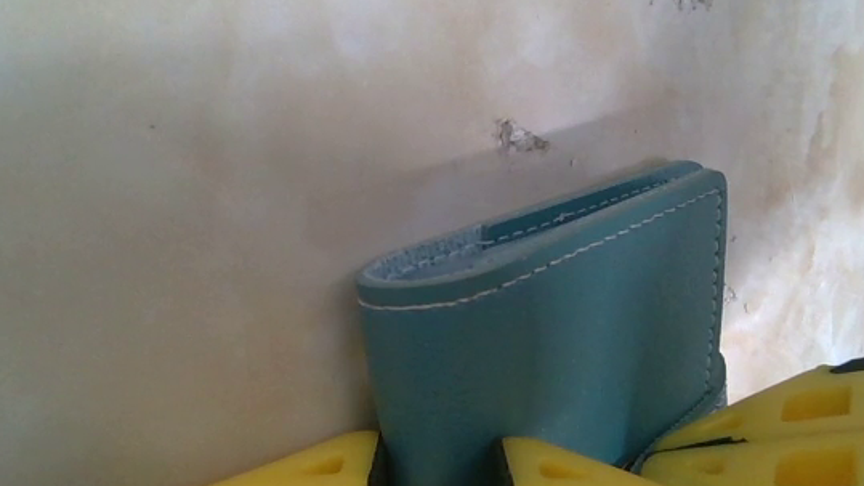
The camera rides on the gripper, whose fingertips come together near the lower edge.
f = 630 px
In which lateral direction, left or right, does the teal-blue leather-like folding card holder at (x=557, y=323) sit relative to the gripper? right
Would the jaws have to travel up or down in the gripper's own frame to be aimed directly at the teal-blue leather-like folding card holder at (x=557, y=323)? up
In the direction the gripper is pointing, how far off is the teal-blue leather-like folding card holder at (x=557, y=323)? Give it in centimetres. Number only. 0.7
